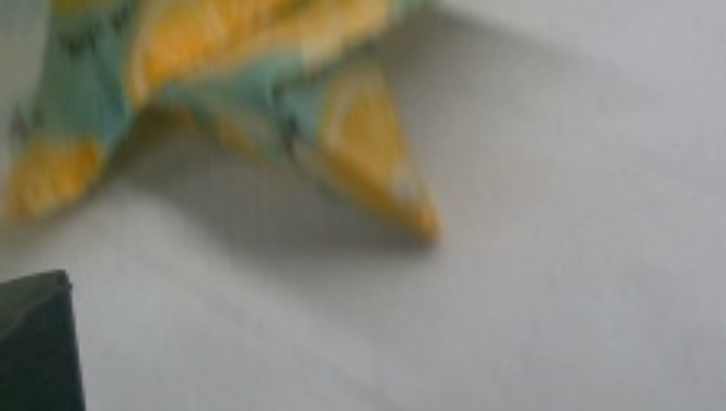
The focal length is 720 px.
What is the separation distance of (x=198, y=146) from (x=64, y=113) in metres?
0.04

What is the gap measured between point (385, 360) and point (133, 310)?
0.205ft

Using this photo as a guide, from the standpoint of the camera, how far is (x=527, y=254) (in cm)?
17.2

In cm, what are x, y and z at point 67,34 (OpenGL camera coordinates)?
(-7.7, 4.4, -18.9)

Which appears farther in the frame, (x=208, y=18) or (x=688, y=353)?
(x=208, y=18)

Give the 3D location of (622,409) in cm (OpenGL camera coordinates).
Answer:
(5.5, -4.3, -14.7)

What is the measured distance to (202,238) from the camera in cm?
18.2

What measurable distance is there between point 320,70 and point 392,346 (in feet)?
0.20

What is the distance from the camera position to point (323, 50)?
151 mm

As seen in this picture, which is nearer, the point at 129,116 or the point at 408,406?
the point at 408,406

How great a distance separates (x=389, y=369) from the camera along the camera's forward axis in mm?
154

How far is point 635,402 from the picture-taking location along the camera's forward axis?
0.15m

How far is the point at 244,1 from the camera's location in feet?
0.59

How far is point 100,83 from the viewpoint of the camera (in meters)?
0.19

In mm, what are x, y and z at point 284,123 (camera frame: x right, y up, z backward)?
(-16, 17, -148)

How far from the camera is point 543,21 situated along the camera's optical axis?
0.22m

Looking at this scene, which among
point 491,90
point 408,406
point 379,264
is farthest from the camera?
point 491,90

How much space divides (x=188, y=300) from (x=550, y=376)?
8.5 cm

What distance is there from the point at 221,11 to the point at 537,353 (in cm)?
11.1

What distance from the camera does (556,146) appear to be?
0.633ft

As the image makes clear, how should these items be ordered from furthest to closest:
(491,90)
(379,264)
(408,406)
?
(491,90)
(379,264)
(408,406)

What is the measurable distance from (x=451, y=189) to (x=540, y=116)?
1.42 inches

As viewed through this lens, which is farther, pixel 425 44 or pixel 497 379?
pixel 425 44
